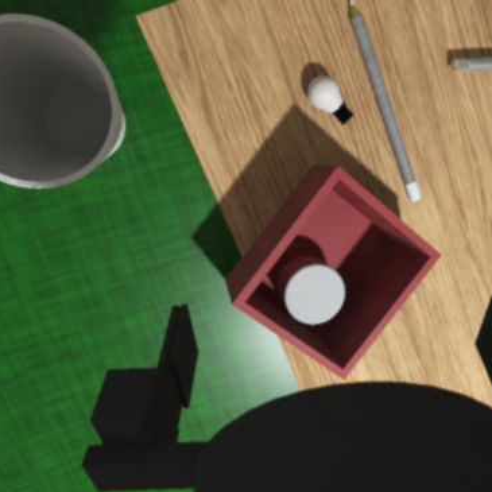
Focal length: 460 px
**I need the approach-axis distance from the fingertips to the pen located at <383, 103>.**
225 millimetres.

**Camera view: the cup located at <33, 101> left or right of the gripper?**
Left.

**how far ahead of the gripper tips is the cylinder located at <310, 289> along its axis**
132 millimetres.

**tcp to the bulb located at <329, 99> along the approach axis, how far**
207 millimetres.

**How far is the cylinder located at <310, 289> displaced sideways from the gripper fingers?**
Left 1 millimetre.

